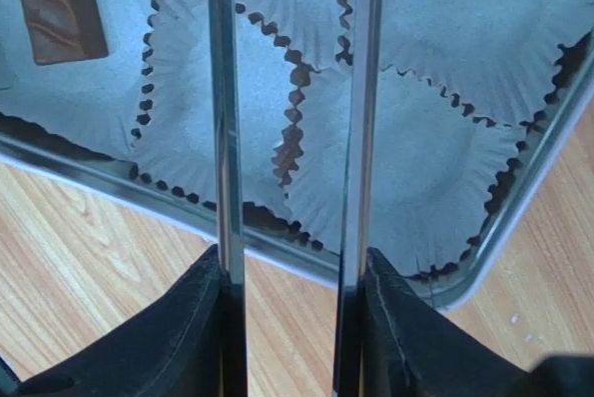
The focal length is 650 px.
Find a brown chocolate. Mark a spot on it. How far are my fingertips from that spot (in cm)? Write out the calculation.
Where the fingertips would meet: at (287, 257), depth: about 14.9 cm
Brown chocolate: at (59, 5), depth: about 20.3 cm
Ahead = object depth - fingertip depth = 20.3 - 14.9 = 5.4 cm
Right of the fingertips: about -7.2 cm
Down from the fingertips: about -7.3 cm
Straight-line distance = sqrt(ahead^2 + right^2 + down^2) = sqrt(5.4^2 + (-7.2)^2 + (-7.3)^2) = 11.6 cm
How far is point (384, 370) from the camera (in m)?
0.076
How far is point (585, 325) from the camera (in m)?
0.252
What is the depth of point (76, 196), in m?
0.254
